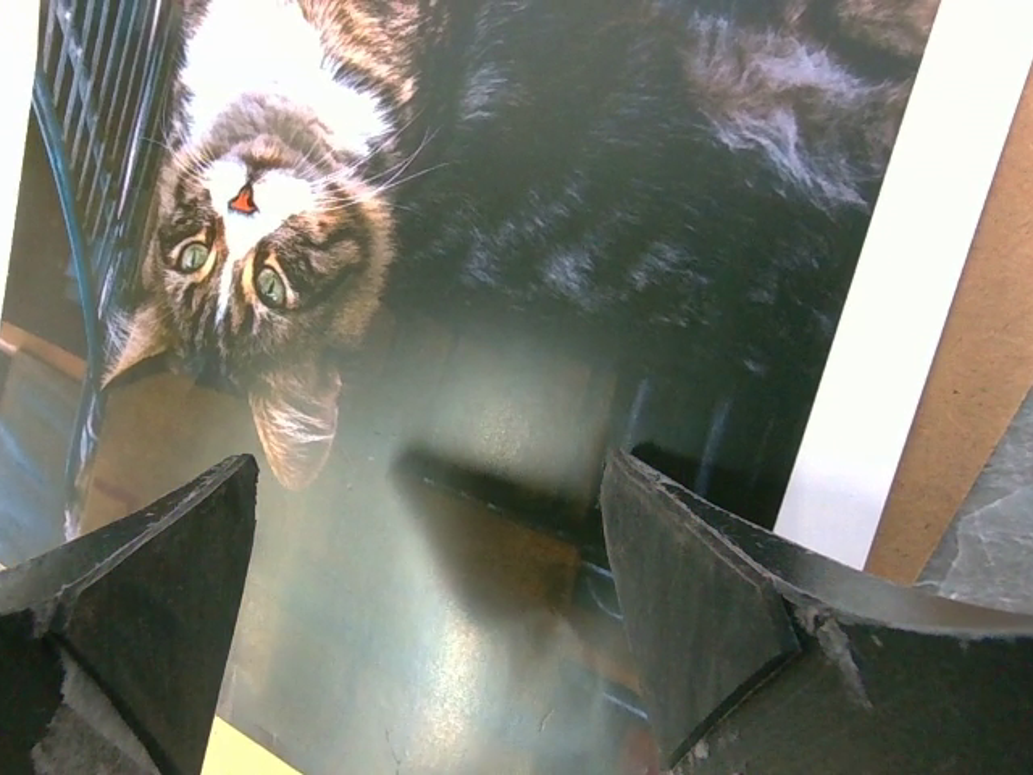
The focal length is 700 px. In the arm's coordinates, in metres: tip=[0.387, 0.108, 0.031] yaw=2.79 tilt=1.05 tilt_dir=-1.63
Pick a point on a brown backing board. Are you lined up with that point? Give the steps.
Brown backing board: pixel (1030, 291)
Going straight down, the gripper lands at: (470, 467)
Gap right in the image ≈ 0.109 m
Gap up in the image ≈ 0.031 m
Image right, in the arm's axes = (cos(yaw), sin(yaw)) = (cos(2.79), sin(2.79)) = (-0.939, 0.344)
Image up, in the arm's axes = (-sin(yaw), cos(yaw)) = (-0.344, -0.939)
Move = gap right · image right + gap up · image up = 0.109 · (-0.939, 0.344) + 0.031 · (-0.344, -0.939) = (-0.113, 0.008) m
New position = tip + move = (0.387, 0.108) + (-0.113, 0.008) = (0.274, 0.116) m
Length of the move = √((-0.113)² + 0.008²) = 0.113 m
Lined up (within 0.02 m)? 0.113 ≥ 0.02, so no
